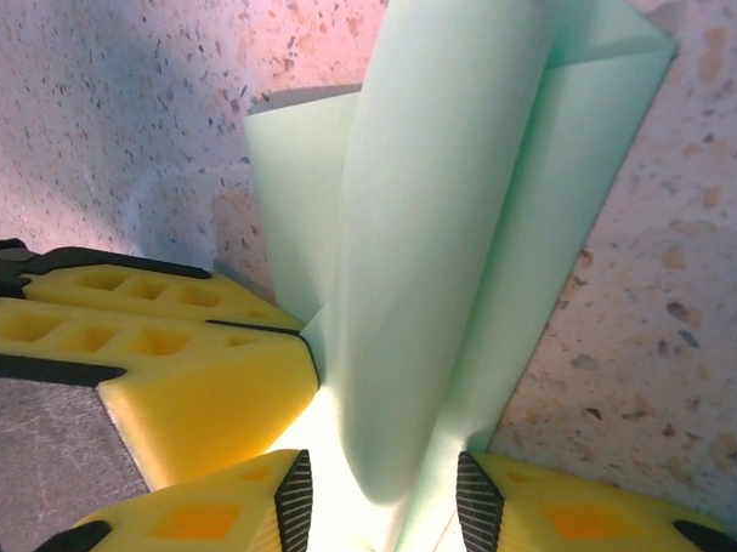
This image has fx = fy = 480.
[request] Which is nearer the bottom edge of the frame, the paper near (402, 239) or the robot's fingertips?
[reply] The robot's fingertips.
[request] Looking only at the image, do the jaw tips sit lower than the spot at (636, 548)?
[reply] No.
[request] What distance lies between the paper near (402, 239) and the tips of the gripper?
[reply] 47 millimeters.
